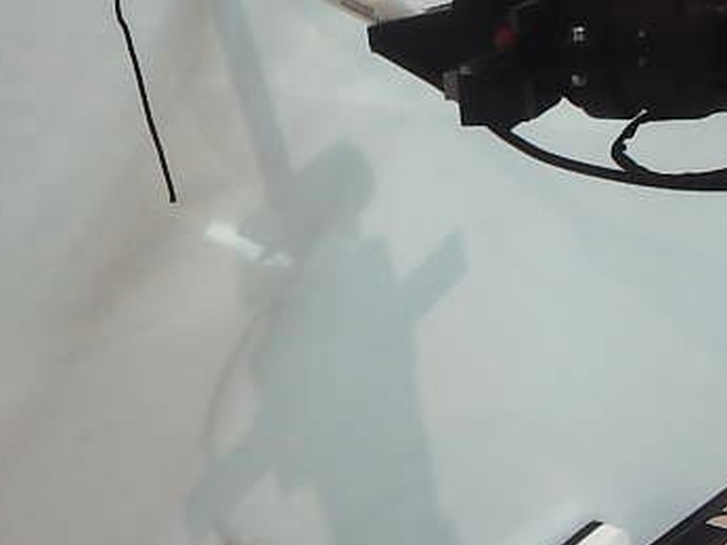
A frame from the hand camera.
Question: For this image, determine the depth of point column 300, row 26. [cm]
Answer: 47.6

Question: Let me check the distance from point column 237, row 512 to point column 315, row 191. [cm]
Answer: 17.9

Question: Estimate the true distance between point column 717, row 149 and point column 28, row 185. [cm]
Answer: 46.9

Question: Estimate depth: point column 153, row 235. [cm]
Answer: 46.2

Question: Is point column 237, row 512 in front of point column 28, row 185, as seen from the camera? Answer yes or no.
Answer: No

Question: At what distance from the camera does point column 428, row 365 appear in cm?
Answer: 57.3

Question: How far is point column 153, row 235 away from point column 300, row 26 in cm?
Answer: 12.8

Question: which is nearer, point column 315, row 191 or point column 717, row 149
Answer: point column 315, row 191

